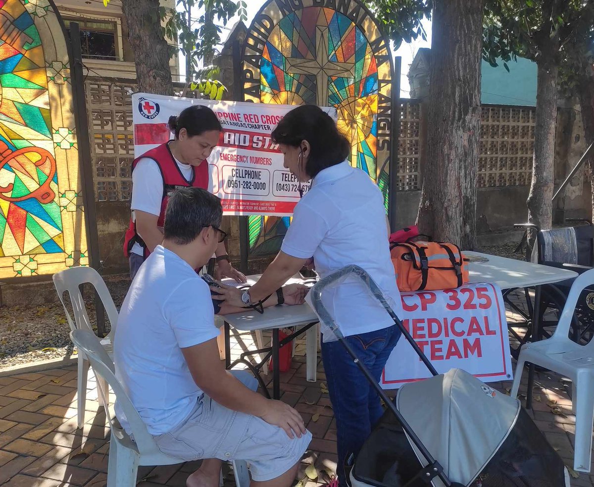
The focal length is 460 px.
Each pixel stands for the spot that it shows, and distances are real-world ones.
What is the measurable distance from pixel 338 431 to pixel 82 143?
3.37m

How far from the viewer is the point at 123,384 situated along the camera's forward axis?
169 centimetres

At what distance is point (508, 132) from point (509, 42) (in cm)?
293

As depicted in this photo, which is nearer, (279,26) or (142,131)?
(142,131)

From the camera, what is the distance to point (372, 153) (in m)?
5.52

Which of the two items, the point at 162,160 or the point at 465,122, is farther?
the point at 465,122

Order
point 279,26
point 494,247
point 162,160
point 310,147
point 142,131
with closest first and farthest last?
point 310,147
point 162,160
point 142,131
point 279,26
point 494,247

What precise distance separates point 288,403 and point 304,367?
2.00 feet

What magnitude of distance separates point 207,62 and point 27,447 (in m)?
3.63

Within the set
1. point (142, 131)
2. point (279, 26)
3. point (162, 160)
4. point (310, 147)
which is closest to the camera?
point (310, 147)

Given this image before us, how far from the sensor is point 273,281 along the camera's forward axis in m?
2.03

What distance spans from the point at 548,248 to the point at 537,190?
259 cm

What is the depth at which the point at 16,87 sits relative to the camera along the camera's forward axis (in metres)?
4.16

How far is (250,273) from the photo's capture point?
5.91m

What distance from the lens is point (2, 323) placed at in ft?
15.1

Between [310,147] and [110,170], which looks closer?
[310,147]

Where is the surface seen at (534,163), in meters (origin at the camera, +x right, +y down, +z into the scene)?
(3.17, -1.06, 6.14)

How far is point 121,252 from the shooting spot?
5.75m

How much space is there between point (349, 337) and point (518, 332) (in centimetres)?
313

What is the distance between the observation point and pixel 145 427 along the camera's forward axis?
1.67m

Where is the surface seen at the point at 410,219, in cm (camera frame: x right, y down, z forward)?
(189, -40, 766)

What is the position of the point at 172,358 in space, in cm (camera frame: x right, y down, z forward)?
(-44, 41, 163)

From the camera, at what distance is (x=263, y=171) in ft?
15.3
